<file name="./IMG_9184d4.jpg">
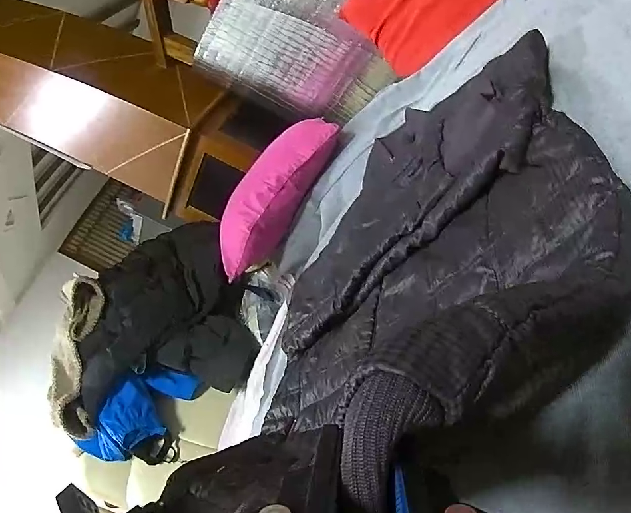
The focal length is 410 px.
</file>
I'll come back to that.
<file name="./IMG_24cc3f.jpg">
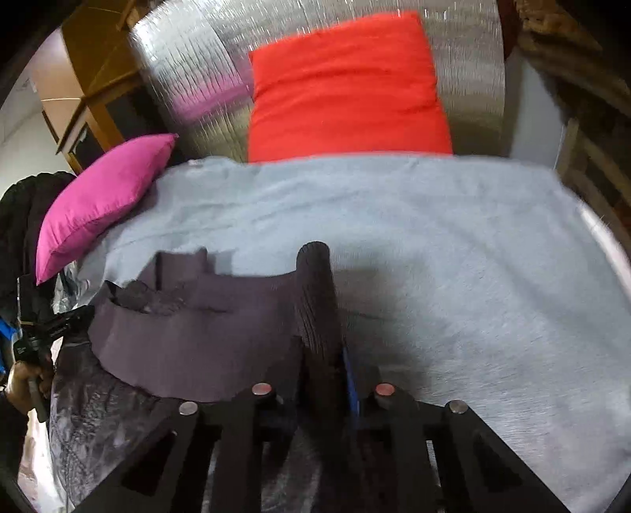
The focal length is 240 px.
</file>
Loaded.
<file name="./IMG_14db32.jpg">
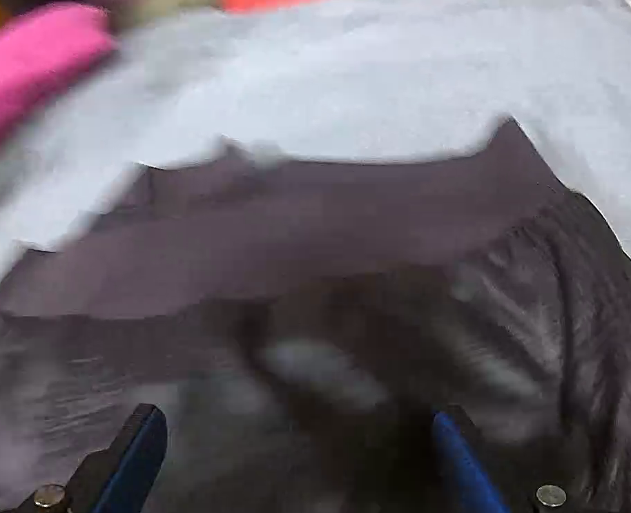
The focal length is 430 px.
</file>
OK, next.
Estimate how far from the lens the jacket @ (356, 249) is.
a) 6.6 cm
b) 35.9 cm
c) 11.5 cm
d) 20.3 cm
d

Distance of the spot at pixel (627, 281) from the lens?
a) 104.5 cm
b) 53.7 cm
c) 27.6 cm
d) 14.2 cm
d

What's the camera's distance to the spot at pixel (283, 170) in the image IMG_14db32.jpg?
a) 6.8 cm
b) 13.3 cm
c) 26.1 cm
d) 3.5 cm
c

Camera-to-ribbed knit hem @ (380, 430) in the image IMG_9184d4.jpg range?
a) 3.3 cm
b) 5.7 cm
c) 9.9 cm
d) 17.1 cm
c

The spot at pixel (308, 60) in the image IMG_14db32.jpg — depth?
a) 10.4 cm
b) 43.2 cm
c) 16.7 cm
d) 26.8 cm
b

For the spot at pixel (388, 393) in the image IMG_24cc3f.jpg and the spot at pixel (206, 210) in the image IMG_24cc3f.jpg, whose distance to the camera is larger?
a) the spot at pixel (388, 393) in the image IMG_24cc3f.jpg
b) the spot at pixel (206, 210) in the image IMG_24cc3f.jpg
b

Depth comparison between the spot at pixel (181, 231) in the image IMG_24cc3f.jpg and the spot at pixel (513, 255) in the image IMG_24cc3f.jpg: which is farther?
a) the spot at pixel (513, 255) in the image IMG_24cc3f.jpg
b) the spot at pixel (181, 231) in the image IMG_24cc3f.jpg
b

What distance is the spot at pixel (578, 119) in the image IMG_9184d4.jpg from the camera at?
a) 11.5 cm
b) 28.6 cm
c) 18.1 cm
b

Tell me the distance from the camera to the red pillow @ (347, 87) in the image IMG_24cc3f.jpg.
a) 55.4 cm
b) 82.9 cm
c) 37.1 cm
c

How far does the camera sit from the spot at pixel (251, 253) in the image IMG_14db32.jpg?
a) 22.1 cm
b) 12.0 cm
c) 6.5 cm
a

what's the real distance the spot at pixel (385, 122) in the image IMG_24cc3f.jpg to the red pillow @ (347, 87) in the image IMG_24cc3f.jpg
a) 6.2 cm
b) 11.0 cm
b

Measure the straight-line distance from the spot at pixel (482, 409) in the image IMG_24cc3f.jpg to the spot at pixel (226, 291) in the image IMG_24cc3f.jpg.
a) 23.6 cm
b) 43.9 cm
a

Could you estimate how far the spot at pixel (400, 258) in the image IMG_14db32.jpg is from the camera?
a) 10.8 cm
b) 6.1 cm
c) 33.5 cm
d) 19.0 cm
d

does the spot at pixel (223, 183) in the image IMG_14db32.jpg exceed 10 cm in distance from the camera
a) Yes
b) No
a

